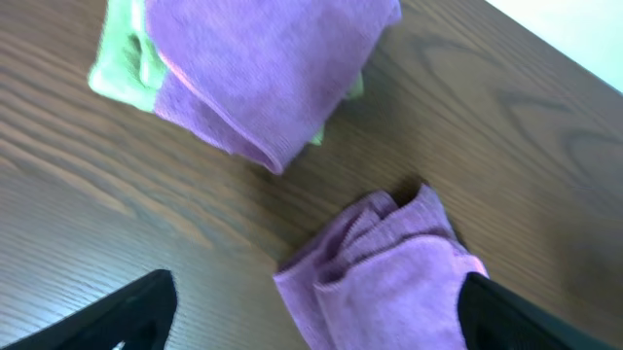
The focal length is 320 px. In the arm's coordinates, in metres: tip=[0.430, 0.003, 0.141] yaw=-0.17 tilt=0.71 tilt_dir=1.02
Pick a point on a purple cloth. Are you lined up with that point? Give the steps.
Purple cloth: pixel (371, 282)
Where the gripper would land, going straight down: (252, 256)
Gap right in the image ≈ 0.083 m
Gap up in the image ≈ -0.017 m
Image right, in the arm's axes = (cos(yaw), sin(yaw)) = (cos(-0.17), sin(-0.17)) = (0.986, -0.169)
Image up, in the arm's axes = (-sin(yaw), cos(yaw)) = (0.169, 0.986)
Move = gap right × image right + gap up × image up = 0.083 × (0.986, -0.169) + (-0.017) × (0.169, 0.986) = (0.079, -0.031) m
New position = tip + move = (0.430, 0.003) + (0.079, -0.031) = (0.509, -0.028) m
Length of the move = √(0.079² + (-0.031)²) = 0.085 m
Lined up (within 0.02 m)? 0.085 ≥ 0.02, so no
